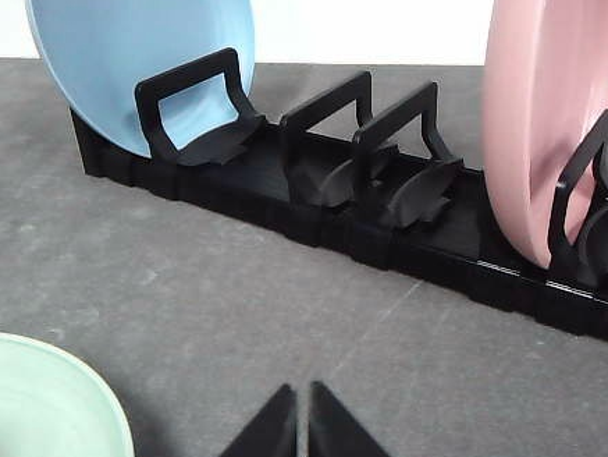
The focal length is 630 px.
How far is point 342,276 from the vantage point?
36.3cm

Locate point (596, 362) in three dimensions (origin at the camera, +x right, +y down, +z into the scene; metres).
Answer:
(0.138, 0.064, 0.298)

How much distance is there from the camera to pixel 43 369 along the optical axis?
0.274 meters

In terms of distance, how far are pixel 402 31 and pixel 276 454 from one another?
655 mm

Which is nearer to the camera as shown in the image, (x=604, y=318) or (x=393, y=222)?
(x=604, y=318)

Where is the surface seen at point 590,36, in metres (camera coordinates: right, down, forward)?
(0.170, -0.114, 0.382)

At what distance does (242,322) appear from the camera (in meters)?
0.330

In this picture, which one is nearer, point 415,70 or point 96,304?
point 96,304

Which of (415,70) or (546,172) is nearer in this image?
(546,172)

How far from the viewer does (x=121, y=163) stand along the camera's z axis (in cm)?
46.1

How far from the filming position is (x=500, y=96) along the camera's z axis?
0.257 m

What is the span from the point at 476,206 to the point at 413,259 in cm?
8.7

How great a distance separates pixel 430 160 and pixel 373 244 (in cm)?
10.1

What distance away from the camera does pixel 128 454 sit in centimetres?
22.6

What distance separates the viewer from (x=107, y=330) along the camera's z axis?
32.6cm

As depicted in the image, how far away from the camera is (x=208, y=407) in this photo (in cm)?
28.0

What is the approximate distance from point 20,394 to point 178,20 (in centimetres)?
32.6

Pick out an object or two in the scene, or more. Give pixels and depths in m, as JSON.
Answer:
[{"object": "green plate", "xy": [24, 435], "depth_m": 0.260}, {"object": "black dish rack", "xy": [400, 212], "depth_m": 0.380}, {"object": "upright blue plate", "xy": [139, 34], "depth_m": 0.473}, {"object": "pink dish", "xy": [553, 89], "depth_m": 0.366}]
